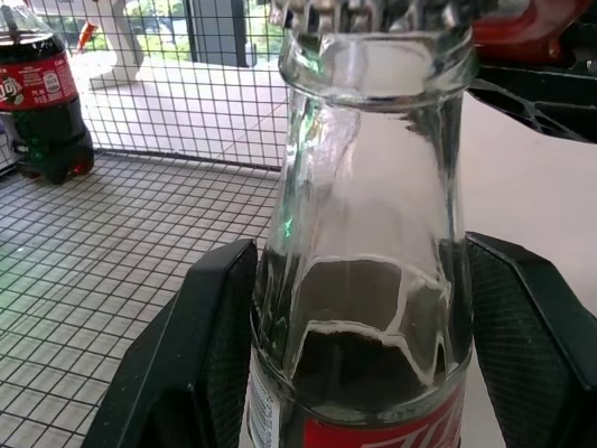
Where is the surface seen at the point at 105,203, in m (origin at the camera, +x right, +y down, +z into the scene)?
(-0.149, -0.016, 0.347)

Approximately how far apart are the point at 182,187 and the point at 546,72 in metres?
0.312

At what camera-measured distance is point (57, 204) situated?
345 millimetres

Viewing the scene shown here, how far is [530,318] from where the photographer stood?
0.067 meters

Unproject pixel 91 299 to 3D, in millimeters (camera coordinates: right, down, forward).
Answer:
(-118, 43, 254)

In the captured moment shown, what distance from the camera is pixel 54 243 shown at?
0.990 ft

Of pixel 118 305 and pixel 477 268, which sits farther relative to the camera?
pixel 118 305

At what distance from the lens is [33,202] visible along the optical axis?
0.347 m

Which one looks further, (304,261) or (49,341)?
(49,341)

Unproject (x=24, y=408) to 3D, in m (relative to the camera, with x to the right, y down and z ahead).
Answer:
(-0.120, 0.081, 0.195)

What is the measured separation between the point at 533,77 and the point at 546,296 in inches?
1.85

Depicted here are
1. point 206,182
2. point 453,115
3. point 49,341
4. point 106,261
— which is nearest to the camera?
point 453,115

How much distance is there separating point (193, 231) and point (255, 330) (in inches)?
9.08

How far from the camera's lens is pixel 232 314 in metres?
0.081

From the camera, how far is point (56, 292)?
10.22 inches

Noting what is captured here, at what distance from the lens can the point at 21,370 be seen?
21.3 centimetres

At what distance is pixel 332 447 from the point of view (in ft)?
0.272

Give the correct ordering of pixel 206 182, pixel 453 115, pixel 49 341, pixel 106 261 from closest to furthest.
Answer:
pixel 453 115 < pixel 49 341 < pixel 106 261 < pixel 206 182

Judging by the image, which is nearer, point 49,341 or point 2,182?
point 49,341

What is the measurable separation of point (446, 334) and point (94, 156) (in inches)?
16.09

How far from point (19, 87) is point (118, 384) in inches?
12.90

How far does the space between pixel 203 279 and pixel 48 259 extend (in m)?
0.252

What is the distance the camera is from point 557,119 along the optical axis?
0.296 ft
